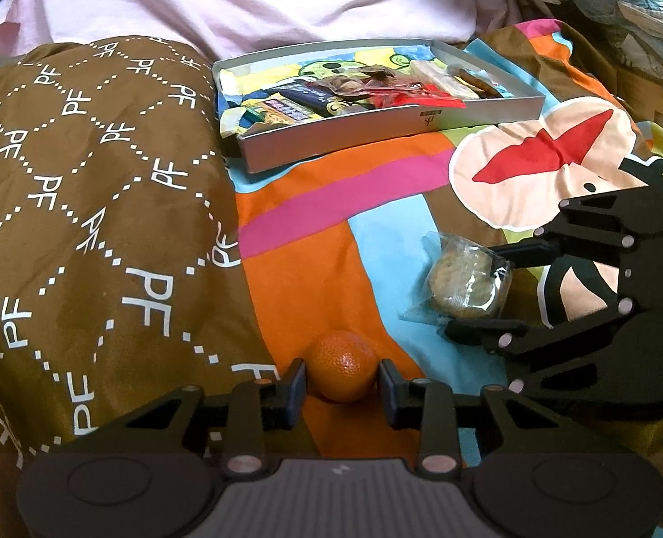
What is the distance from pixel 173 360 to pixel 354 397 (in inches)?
3.35

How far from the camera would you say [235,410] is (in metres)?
0.081

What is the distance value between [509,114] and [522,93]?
0.236ft

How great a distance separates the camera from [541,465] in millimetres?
49

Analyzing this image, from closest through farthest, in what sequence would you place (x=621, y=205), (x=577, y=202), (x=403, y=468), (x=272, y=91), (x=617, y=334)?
(x=403, y=468) → (x=617, y=334) → (x=621, y=205) → (x=577, y=202) → (x=272, y=91)

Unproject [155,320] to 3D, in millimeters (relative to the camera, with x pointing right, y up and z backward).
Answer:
(-83, -23, -139)

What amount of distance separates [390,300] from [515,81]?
359mm

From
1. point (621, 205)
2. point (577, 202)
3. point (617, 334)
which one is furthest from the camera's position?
point (577, 202)

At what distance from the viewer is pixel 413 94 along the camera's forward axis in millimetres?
270

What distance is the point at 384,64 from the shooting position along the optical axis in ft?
1.352

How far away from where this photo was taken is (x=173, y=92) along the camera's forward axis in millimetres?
238

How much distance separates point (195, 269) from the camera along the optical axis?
0.556 feet

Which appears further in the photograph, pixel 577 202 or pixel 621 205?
pixel 577 202

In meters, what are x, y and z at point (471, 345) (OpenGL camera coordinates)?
(0.079, -0.042, -0.171)

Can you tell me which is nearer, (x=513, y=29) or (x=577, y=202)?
(x=577, y=202)

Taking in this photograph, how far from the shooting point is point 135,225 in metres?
0.159

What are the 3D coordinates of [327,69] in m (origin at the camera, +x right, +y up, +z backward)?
(-0.008, 0.276, -0.398)

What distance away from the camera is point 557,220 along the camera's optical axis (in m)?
0.166

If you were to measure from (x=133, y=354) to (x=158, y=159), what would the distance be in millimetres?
147

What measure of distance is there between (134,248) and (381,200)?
0.164m

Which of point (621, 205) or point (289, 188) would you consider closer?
point (621, 205)

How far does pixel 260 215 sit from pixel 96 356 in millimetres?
153

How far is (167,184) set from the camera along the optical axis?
19.3 centimetres
